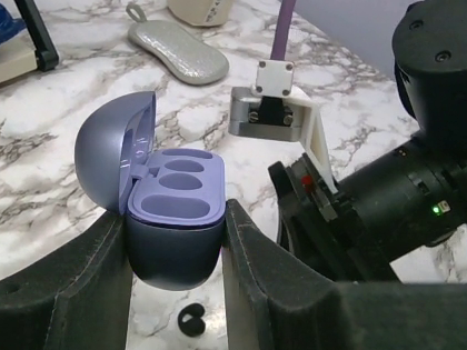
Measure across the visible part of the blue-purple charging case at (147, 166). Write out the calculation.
True span ≈ 5.5 cm
Edge pixels: (108, 102), (212, 270)
Apparent span = sqrt((212 - 108)^2 + (270 - 102)^2) = 198 px
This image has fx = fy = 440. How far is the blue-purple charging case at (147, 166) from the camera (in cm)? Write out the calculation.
Distance from the camera = focal length * true span / apparent span = 440 * 5.5 / 198 = 12.2 cm
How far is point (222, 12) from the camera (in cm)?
69.3
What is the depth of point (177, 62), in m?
0.587
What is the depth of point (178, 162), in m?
0.146
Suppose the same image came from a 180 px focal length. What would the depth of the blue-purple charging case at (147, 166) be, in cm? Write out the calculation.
Distance from the camera = focal length * true span / apparent span = 180 * 5.5 / 198 = 5.0 cm
